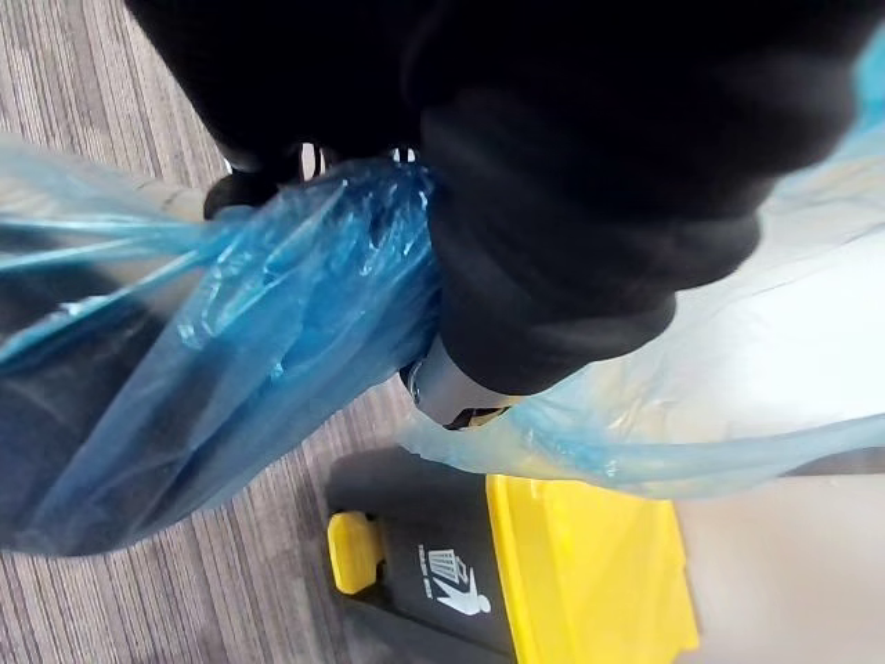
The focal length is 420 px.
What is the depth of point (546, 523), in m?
0.37
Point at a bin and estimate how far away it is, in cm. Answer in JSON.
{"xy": [468, 567], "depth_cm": 42.6}
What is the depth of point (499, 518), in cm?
36.0
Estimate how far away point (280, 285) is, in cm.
9.0
